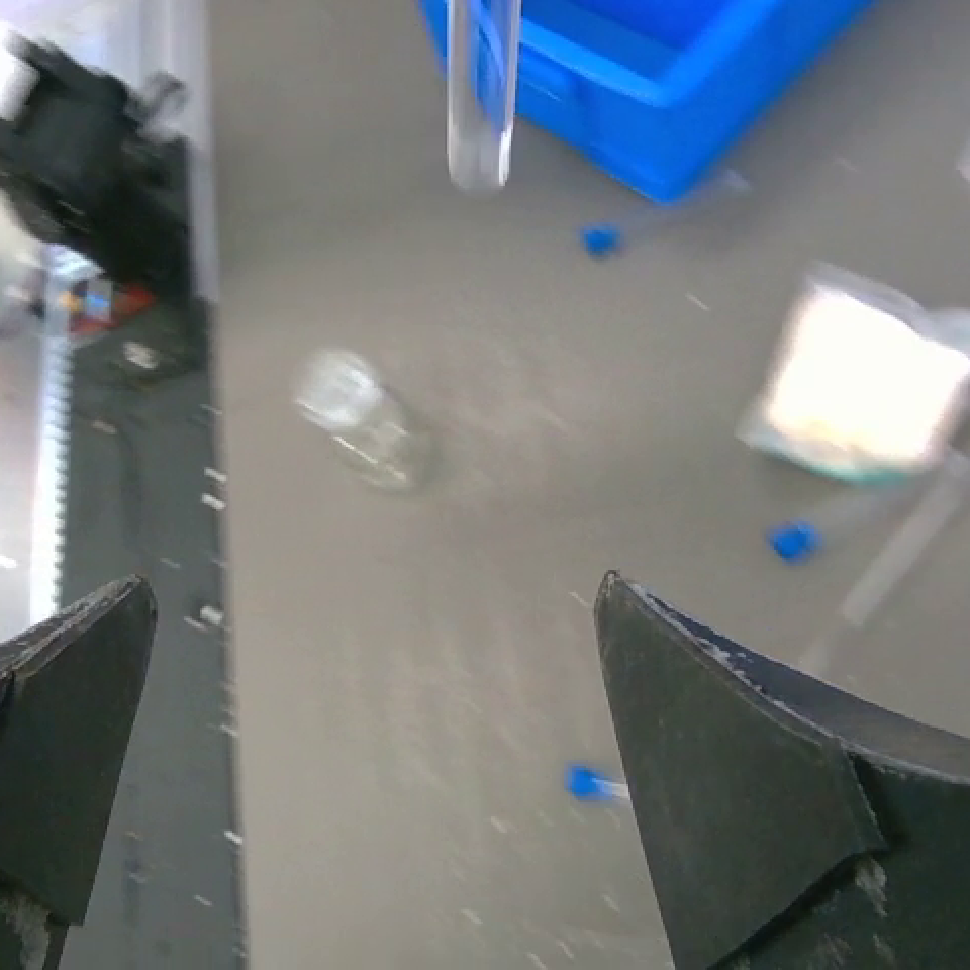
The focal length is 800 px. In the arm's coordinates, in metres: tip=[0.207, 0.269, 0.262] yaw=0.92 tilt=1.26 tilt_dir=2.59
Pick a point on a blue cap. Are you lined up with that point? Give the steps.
Blue cap: pixel (795, 540)
Spot straight below the gripper: (538, 717)
Error right in the picture ≈ 0.121 m
Error up in the picture ≈ 0.072 m
Picture right, in the arm's axes = (cos(yaw), sin(yaw)) = (cos(0.92), sin(0.92)) = (0.606, 0.796)
Picture up, in the arm's axes = (-sin(yaw), cos(yaw)) = (-0.796, 0.606)
Move = error right × picture right + error up × picture up = 0.121 × (0.606, 0.796) + 0.072 × (-0.796, 0.606) = (0.016, 0.140) m
Target = tip + move = (0.207, 0.269) + (0.016, 0.140) = (0.223, 0.409) m
Length of the move = √(0.016² + 0.140²) = 0.141 m
Lined up (within 0.02 m)? 0.141 ≥ 0.02, so no
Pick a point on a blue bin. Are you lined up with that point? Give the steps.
Blue bin: pixel (651, 85)
Spot straight below the gripper: (538, 717)
Error right in the picture ≈ 0.082 m
Error up in the picture ≈ 0.274 m
Picture right, in the arm's axes = (cos(yaw), sin(yaw)) = (cos(0.92), sin(0.92)) = (0.606, 0.796)
Picture up, in the arm's axes = (-sin(yaw), cos(yaw)) = (-0.796, 0.606)
Move = error right × picture right + error up × picture up = 0.082 × (0.606, 0.796) + 0.274 × (-0.796, 0.606) = (-0.168, 0.231) m
Target = tip + move = (0.207, 0.269) + (-0.168, 0.231) = (0.039, 0.500) m
Length of the move = √((-0.168)² + 0.231²) = 0.286 m
Lined up (within 0.02 m)? 0.286 ≥ 0.02, so no
